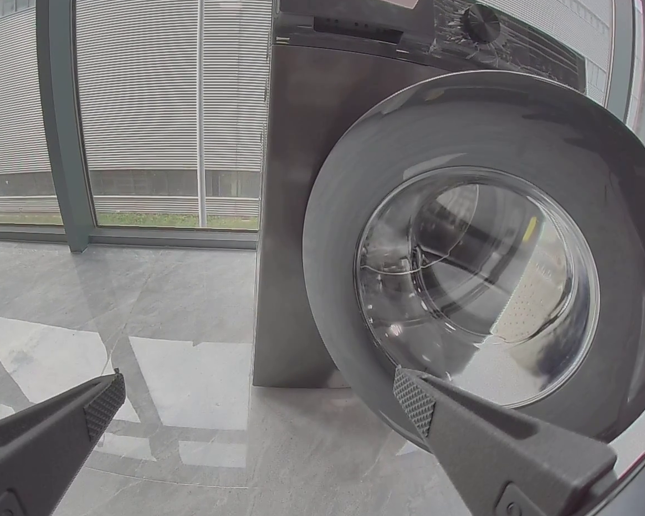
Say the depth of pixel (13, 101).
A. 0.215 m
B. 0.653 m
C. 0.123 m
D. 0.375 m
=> B. 0.653 m
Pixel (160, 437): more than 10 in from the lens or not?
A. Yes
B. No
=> A. Yes
